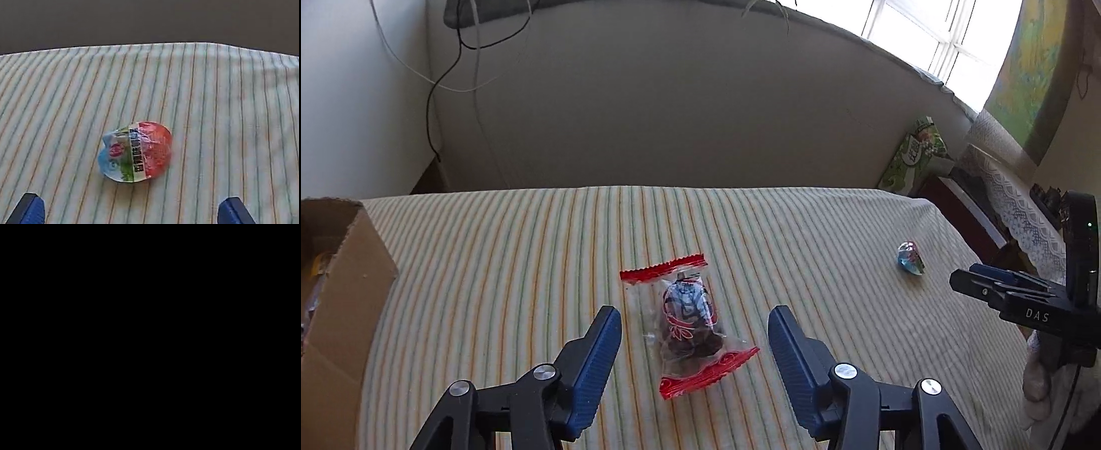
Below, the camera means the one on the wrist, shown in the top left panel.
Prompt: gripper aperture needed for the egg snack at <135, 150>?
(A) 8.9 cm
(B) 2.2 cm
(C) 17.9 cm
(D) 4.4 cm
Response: (D) 4.4 cm

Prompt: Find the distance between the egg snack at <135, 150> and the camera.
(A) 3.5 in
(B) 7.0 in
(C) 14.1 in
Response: (B) 7.0 in

